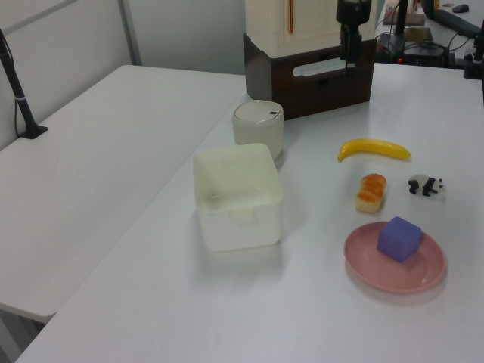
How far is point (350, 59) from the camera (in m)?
1.045
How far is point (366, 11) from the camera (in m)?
1.021
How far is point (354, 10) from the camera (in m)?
1.012
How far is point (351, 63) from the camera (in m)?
1.069
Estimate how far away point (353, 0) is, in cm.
100.4
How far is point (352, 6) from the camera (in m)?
1.007
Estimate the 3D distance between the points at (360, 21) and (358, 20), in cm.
0.6
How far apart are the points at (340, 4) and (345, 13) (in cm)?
2.2
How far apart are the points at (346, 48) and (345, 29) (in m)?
0.050
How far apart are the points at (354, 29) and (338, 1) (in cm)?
6.9
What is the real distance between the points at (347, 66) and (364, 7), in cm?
13.0
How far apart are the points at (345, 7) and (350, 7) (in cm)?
1.1
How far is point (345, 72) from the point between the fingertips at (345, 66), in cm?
5.0
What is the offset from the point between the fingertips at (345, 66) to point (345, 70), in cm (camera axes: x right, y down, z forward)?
-1.2, 2.2, -4.5
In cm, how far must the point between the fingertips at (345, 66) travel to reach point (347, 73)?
5.5
